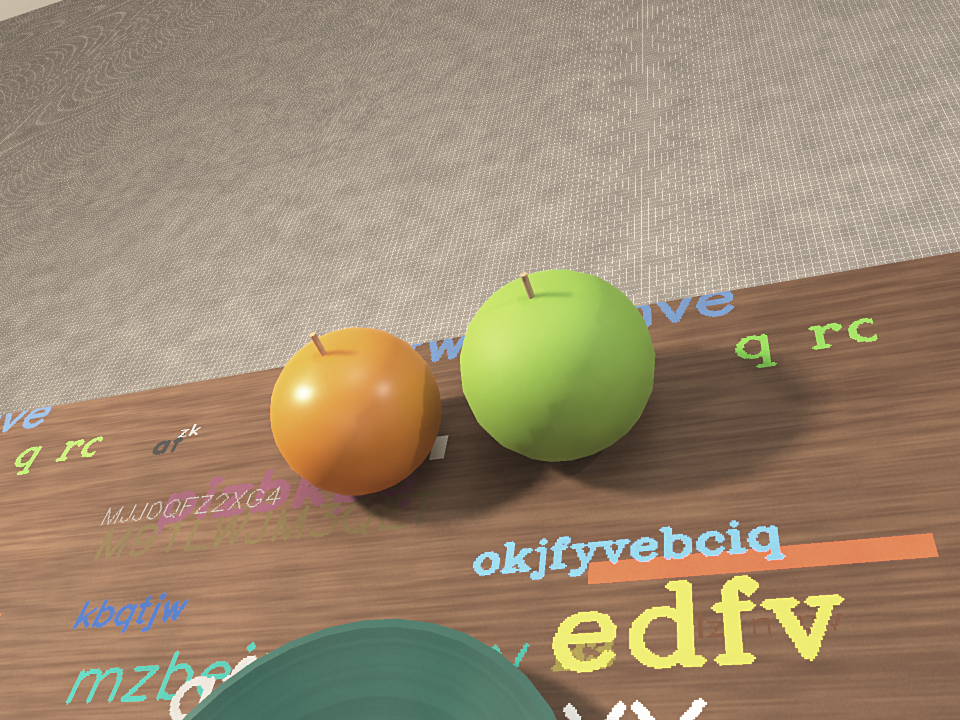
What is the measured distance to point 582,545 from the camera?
1.060 ft

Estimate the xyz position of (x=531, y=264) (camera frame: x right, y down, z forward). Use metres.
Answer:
(0.093, -0.172, 1.668)

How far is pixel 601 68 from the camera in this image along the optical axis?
7.129 feet

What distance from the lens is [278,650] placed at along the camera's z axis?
304 mm

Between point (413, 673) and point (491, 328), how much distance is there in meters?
0.118

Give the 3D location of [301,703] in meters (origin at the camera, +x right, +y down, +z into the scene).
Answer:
(-0.057, 0.110, 0.297)

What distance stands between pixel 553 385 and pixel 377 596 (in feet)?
0.335

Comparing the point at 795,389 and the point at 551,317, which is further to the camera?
the point at 795,389

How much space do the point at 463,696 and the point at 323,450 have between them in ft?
0.345

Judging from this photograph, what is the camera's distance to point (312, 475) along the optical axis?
0.349 metres

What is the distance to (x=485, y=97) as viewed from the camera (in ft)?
7.425

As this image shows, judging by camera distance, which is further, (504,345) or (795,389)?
(795,389)

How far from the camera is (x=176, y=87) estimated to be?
123.22 inches

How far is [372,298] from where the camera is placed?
1.756 metres

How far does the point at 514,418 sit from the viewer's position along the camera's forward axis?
12.62 inches

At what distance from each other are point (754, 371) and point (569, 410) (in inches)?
3.49

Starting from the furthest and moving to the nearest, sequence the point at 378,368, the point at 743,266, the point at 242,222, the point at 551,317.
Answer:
the point at 242,222 → the point at 743,266 → the point at 378,368 → the point at 551,317

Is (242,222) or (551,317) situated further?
(242,222)

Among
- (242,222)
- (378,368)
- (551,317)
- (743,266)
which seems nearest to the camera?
(551,317)

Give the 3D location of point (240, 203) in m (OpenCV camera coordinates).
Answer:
(-0.587, -0.384, 2.268)

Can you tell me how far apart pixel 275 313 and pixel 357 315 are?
0.665 feet

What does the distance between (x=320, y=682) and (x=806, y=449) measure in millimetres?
182

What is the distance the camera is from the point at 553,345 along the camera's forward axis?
0.312 m
